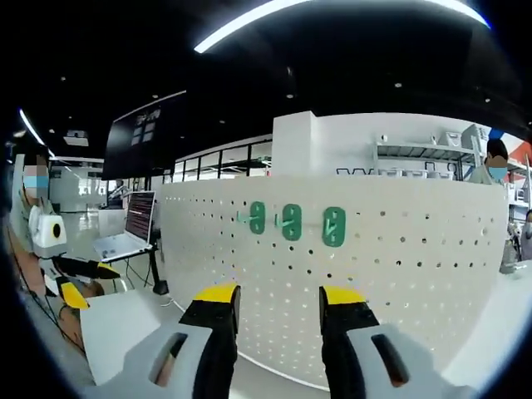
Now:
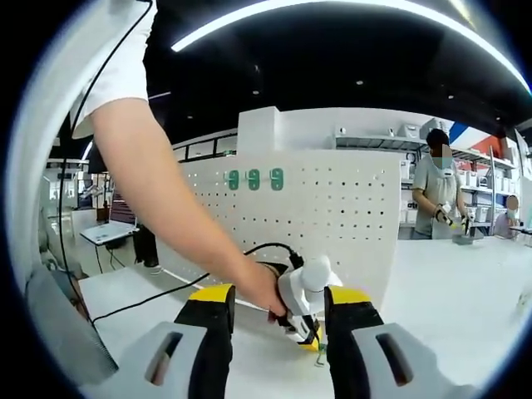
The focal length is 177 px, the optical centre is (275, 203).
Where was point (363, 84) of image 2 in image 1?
[401, 87]
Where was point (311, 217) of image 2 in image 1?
[382, 293]
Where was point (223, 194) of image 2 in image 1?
[241, 236]
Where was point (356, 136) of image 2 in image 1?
[397, 144]
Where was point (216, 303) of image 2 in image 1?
on the gripper
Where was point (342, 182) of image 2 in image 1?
[440, 238]
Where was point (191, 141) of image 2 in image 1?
[224, 146]
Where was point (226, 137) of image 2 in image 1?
[261, 143]
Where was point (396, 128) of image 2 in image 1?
[437, 135]
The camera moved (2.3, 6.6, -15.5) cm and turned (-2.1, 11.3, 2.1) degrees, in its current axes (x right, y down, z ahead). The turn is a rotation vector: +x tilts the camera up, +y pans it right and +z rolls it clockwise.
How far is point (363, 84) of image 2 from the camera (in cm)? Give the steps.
In image 1: (401, 87)
Lens distortion: too large to triangulate
Depth ≈ 192.2 cm
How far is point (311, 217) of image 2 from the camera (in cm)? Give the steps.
In image 1: (382, 293)
Lens distortion: too large to triangulate
Depth ≈ 33.4 cm
